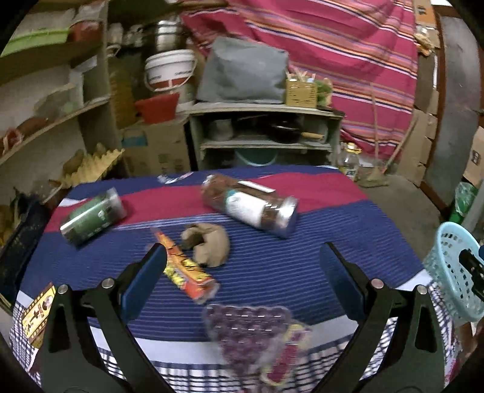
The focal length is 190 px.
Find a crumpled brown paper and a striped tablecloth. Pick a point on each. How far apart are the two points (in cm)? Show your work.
Crumpled brown paper: pixel (209, 243), depth ≈ 21.0 cm
Striped tablecloth: pixel (272, 266), depth ≈ 21.7 cm
Gap in the image plane ≈ 8.2 cm
Depth gap = 21.7 - 21.0 = 0.7 cm
Distance = √(gap in the image plane² + depth gap²) = √(8.2² + 0.7²) = 8.2 cm
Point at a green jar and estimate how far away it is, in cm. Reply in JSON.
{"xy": [91, 216], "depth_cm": 23.2}
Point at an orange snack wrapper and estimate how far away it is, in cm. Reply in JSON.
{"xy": [184, 269], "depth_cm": 19.0}
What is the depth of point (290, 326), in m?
0.14
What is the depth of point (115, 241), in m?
0.24
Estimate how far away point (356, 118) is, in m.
1.14
